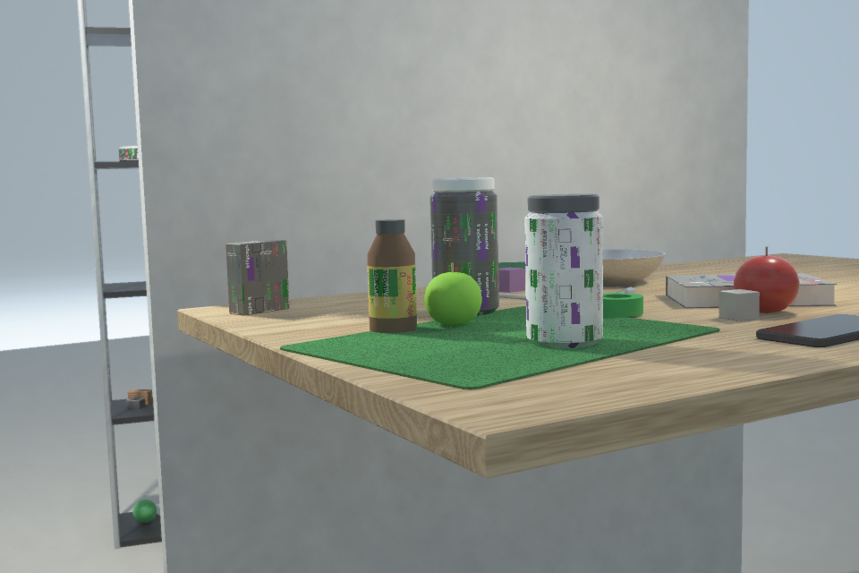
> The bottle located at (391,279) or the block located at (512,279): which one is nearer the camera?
the bottle
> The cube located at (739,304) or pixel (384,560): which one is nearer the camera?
the cube located at (739,304)
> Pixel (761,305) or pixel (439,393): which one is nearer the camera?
pixel (439,393)
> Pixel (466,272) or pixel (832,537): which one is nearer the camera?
pixel (466,272)
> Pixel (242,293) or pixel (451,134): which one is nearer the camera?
pixel (242,293)
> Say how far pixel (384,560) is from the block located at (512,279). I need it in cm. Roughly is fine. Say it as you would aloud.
fifty-two centimetres
